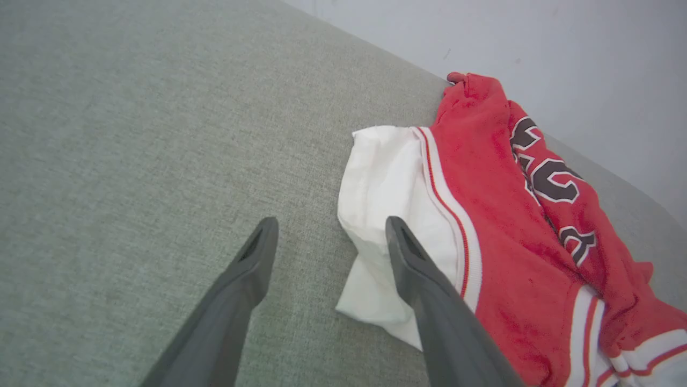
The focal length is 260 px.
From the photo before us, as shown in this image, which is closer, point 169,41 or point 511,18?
point 169,41

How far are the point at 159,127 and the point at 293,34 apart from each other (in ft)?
0.61

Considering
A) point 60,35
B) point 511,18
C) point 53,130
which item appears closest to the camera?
point 53,130

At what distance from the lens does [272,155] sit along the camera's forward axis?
0.539 ft

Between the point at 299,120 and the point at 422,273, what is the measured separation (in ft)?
0.48

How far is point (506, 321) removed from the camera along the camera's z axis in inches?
5.72

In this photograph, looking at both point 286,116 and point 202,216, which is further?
point 286,116

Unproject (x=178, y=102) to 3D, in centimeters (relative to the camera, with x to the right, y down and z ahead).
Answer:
(-10.4, -6.5, 16.3)

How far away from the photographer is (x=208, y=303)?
0.07m

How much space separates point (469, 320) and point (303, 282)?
0.09 m

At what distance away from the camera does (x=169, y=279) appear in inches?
4.60

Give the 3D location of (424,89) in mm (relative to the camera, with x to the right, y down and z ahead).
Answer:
(93, -133, 300)

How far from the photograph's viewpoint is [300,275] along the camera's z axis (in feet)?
0.44

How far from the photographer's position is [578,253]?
0.18 meters

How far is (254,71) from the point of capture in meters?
0.20

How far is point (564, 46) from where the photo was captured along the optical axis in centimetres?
45.5

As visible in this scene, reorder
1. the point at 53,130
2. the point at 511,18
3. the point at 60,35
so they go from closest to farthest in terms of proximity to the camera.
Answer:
1. the point at 53,130
2. the point at 60,35
3. the point at 511,18

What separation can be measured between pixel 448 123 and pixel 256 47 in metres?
0.18

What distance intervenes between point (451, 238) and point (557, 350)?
0.08 metres

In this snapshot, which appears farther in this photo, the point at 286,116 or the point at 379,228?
the point at 286,116

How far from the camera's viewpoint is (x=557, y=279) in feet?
0.55

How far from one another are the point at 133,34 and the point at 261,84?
0.10 m

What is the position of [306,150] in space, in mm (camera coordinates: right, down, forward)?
(-24, -37, 175)
